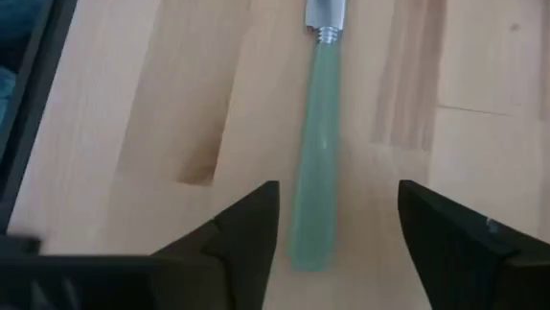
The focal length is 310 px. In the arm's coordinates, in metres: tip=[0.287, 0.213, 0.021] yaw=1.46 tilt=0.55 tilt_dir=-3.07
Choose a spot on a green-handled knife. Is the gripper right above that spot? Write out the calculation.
Green-handled knife: pixel (317, 185)
Spot straight below the gripper: (339, 191)
Error right in the image ≈ -0.008 m
Error up in the image ≈ 0.003 m
Image right, in the arm's axes = (cos(yaw), sin(yaw)) = (cos(1.46), sin(1.46)) = (0.111, 0.994)
Image up, in the arm's axes = (-sin(yaw), cos(yaw)) = (-0.994, 0.111)
Move = error right × image right + error up × image up = -0.008 × (0.111, 0.994) + 0.003 × (-0.994, 0.111) = (-0.004, -0.008) m
New position = tip + move = (0.287, 0.213) + (-0.004, -0.008) = (0.283, 0.205) m
Distance to move = √((-0.004)² + (-0.008)²) = 0.009 m
Lined up (within 0.02 m)? 0.009 < 0.02, so yes
